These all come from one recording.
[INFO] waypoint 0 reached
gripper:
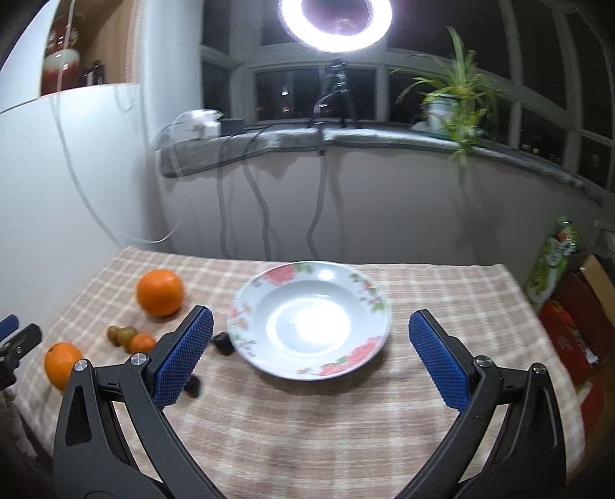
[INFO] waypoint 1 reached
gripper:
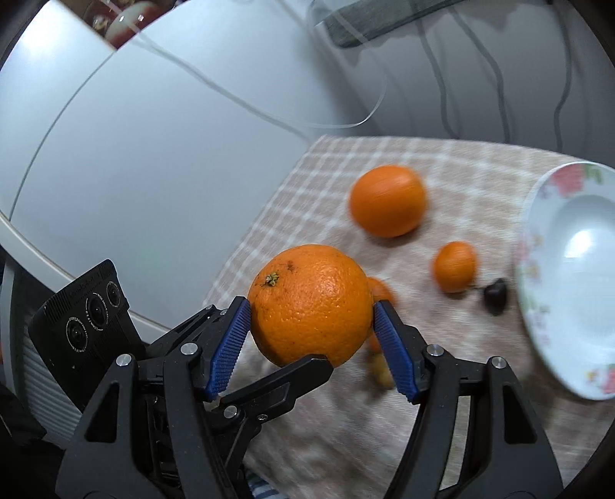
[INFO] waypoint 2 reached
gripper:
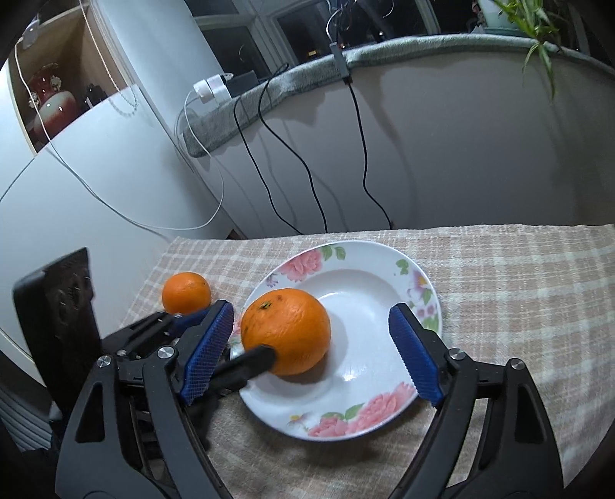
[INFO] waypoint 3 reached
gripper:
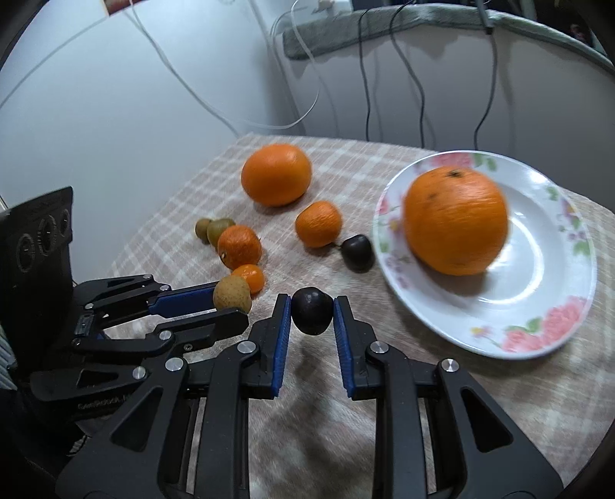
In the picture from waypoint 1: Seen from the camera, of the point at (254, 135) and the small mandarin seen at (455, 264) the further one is the point at (254, 135).
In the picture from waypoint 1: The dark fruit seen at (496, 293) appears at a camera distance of 12 cm.
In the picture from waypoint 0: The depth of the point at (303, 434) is 16 cm.
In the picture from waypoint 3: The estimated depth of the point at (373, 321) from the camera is 14 cm.
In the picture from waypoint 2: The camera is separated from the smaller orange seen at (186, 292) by 26 cm.
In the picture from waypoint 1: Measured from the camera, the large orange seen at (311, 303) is 10 cm away.
